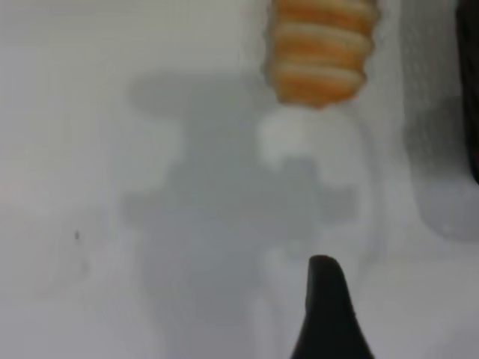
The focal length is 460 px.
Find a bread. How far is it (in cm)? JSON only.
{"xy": [323, 44], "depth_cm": 26.8}
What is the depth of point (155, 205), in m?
0.314
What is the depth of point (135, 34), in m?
0.300
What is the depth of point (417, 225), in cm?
32.5
